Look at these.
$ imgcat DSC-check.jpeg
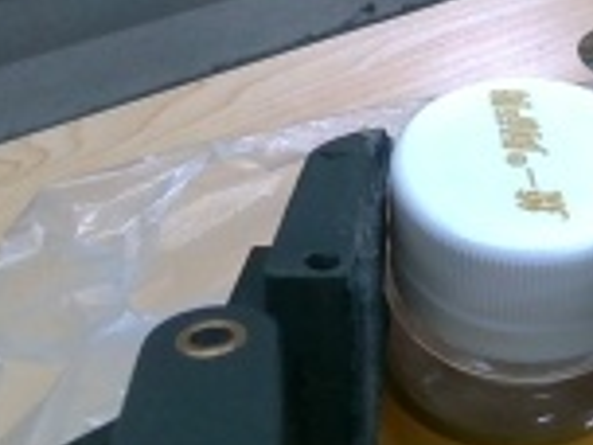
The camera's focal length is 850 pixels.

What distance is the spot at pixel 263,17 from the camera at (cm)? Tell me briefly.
Somewhere near 154.8 centimetres.

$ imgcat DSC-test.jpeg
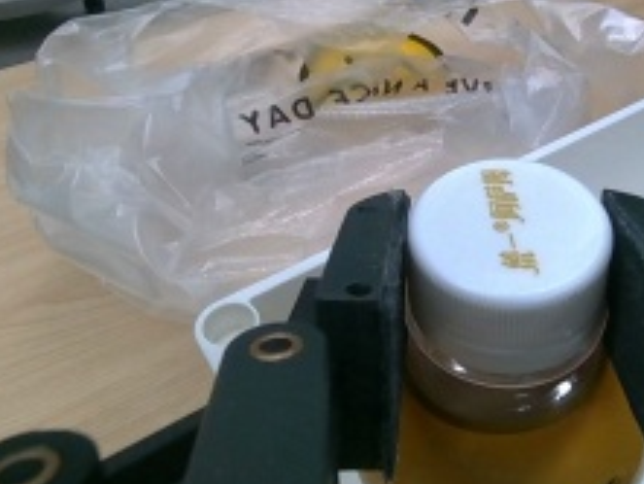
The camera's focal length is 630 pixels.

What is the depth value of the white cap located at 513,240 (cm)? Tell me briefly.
Somewhere near 8.1 centimetres.

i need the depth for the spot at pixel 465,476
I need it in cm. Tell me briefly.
Around 8.4 centimetres.

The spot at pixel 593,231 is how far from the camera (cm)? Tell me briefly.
Around 8.1 centimetres.

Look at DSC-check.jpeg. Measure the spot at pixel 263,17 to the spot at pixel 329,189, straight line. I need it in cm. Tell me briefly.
Best guess: 150.7 centimetres.

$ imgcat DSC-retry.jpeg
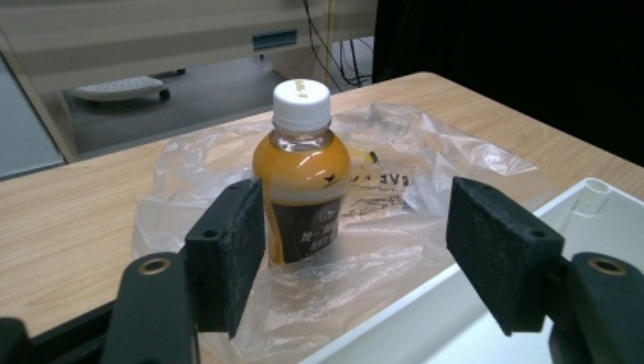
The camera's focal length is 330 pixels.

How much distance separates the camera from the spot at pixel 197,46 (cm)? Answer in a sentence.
The spot at pixel 197,46 sits about 128.5 centimetres away.

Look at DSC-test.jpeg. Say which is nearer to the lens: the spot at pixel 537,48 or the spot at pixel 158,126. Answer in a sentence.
The closer one is the spot at pixel 158,126.

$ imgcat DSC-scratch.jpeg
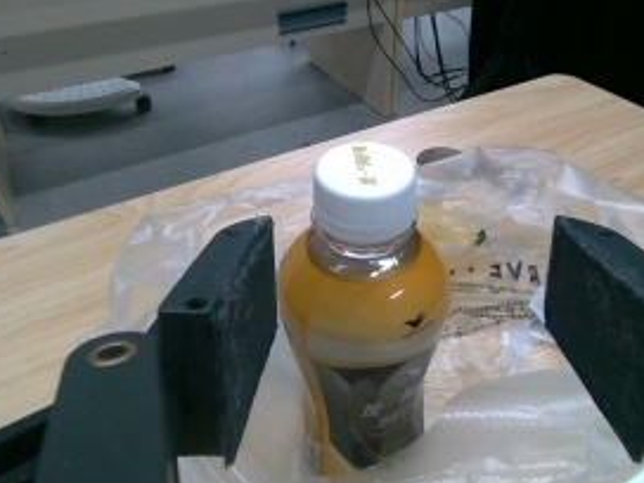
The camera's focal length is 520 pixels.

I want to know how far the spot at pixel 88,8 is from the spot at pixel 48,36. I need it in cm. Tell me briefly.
Around 11.0 centimetres, point to point.

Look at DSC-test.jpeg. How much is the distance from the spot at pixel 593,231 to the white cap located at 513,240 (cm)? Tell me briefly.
roughly 1.1 centimetres

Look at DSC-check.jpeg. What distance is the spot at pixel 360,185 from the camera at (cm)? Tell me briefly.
Somewhere near 8.9 centimetres.

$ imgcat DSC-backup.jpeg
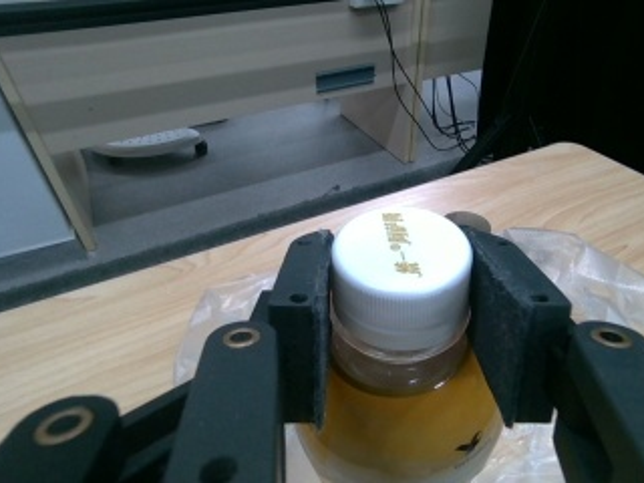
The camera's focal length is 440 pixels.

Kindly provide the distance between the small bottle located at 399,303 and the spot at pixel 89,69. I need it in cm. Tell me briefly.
Just about 130.4 centimetres.

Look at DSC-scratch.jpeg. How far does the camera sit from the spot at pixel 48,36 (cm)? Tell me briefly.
118.1 centimetres, roughly.

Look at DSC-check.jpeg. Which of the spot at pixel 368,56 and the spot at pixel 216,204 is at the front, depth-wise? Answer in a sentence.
The spot at pixel 216,204 is closer.

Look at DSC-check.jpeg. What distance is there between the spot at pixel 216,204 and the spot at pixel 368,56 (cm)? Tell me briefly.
Roughly 18.7 centimetres.

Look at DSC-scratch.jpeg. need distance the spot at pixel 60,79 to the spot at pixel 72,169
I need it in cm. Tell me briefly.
Looks like 38.8 centimetres.

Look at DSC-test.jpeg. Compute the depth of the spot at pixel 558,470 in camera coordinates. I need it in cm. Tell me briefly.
About 8.1 centimetres.

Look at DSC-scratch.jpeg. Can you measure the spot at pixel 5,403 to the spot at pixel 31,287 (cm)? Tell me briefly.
Just about 8.9 centimetres.

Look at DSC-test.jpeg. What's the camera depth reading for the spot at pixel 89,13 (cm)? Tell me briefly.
186.7 centimetres.

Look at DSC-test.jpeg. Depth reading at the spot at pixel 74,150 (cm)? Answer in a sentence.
The spot at pixel 74,150 sits about 26.7 centimetres away.

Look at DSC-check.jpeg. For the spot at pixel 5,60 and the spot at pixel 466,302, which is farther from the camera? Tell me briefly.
Probably the spot at pixel 5,60.

